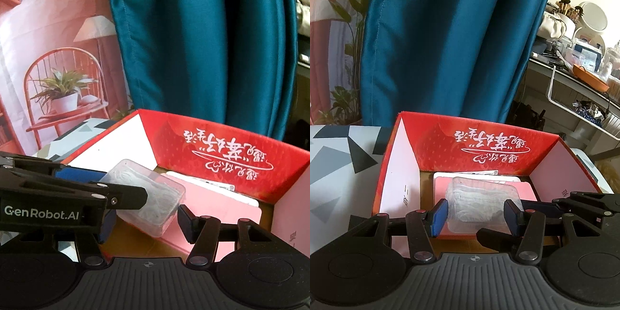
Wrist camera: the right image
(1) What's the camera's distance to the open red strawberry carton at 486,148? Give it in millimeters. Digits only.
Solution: 315
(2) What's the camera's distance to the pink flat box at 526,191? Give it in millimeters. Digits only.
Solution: 313
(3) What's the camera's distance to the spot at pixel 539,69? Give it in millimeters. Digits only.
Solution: 481
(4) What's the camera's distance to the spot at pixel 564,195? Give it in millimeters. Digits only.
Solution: 281
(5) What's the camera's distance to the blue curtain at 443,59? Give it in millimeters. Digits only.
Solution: 316
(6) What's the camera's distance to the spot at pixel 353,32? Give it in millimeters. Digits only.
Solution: 551
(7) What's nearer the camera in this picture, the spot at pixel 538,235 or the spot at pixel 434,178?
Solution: spot at pixel 538,235
